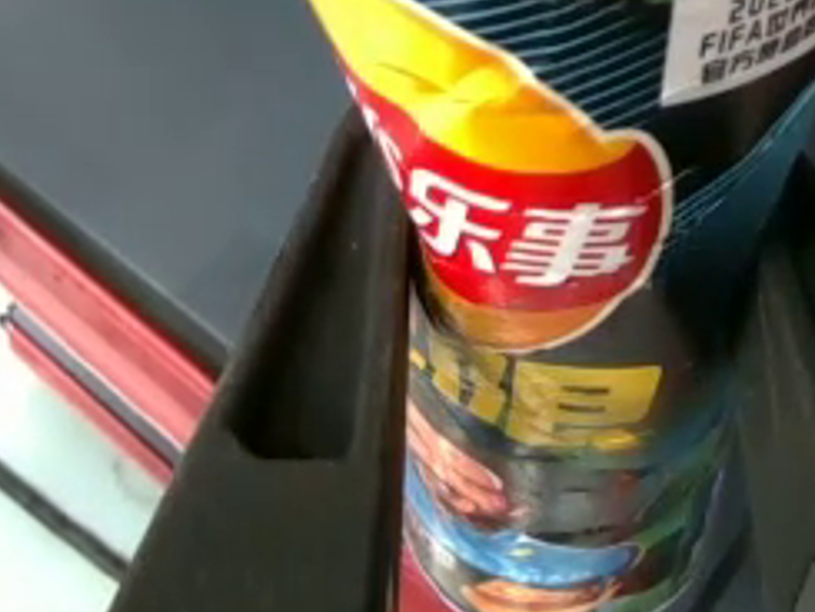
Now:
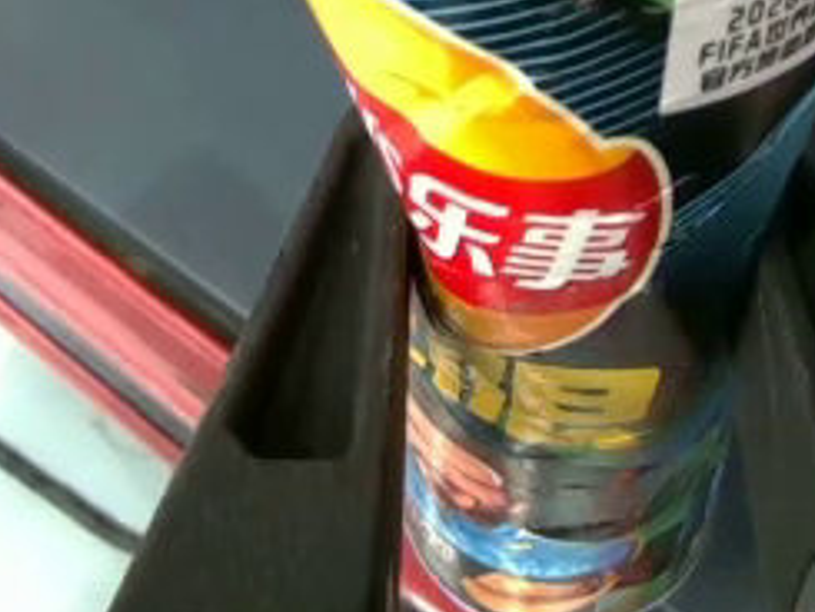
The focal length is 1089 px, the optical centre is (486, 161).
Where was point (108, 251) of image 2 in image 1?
[160, 328]
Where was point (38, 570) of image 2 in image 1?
out of view
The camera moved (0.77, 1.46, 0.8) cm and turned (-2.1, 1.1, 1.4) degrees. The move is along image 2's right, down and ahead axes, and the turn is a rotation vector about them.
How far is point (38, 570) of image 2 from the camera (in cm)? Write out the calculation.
Match in image 1: out of view, so can't triangulate
Depth by eye ~ 114.9 cm
